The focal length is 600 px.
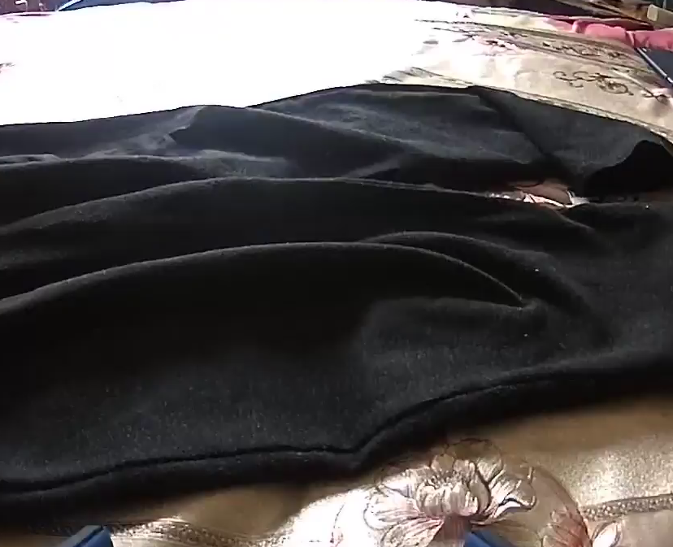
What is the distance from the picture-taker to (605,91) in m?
0.626

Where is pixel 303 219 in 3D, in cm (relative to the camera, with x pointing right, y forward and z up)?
(-1.7, 32.7, 3.0)

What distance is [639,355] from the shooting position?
24.2 centimetres

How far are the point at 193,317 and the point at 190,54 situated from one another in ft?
1.715

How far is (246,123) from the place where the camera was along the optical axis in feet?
1.453

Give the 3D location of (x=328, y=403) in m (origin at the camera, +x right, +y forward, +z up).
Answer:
(-0.003, 0.230, -0.050)

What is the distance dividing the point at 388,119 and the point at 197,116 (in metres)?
0.150

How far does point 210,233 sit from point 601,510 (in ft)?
0.745

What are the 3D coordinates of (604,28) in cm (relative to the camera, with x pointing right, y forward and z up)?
(50.4, 100.0, 48.4)

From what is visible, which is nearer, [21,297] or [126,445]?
[126,445]

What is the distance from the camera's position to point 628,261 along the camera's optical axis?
32.4 centimetres

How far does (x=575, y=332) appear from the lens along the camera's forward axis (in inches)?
10.65

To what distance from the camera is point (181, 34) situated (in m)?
0.783

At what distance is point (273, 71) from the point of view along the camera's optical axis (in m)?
0.605

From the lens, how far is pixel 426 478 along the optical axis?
0.200m

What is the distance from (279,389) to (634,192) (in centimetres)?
31.9

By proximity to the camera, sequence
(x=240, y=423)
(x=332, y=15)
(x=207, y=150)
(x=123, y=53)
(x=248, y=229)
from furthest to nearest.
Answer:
(x=332, y=15)
(x=123, y=53)
(x=207, y=150)
(x=248, y=229)
(x=240, y=423)

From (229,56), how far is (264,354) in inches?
20.05

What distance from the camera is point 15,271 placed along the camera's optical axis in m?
0.277

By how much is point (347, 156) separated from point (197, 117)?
0.135m

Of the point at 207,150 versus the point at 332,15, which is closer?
the point at 207,150

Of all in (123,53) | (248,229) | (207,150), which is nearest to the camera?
(248,229)

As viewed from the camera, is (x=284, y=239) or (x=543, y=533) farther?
(x=284, y=239)
